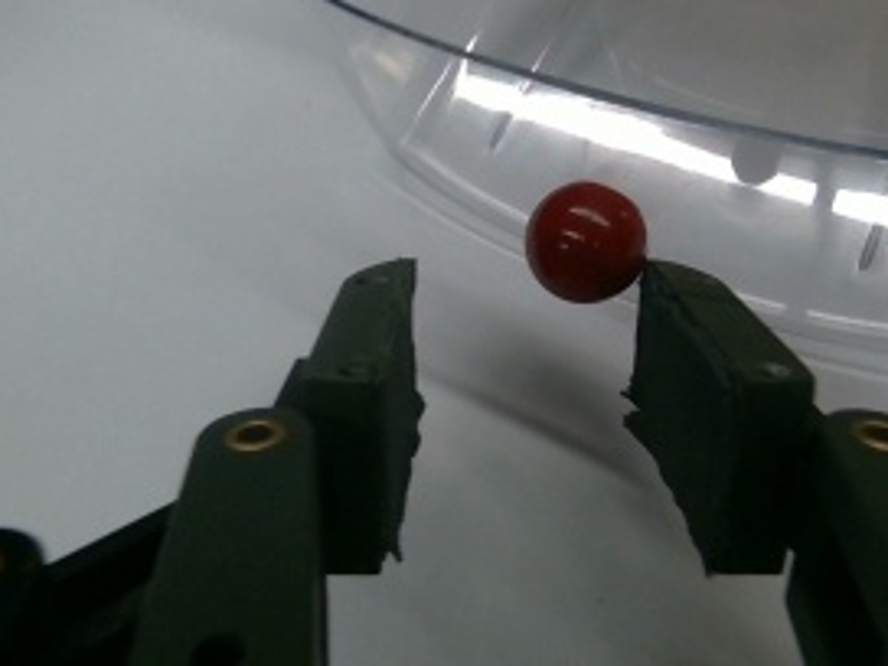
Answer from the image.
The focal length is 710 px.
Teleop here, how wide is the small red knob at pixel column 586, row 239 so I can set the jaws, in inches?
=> My estimate is 0.7 inches.
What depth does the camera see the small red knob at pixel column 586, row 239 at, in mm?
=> It's roughly 99 millimetres from the lens.
